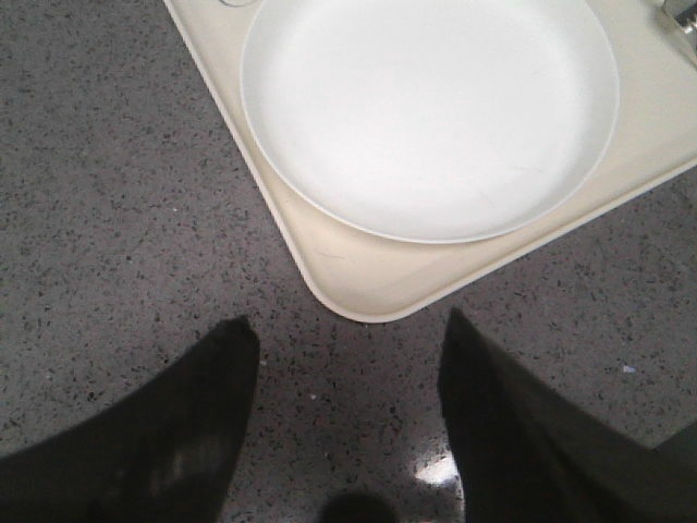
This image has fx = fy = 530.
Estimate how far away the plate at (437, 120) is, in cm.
25.4
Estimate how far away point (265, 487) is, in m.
0.215
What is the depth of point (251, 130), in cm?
25.2
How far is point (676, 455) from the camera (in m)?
0.218
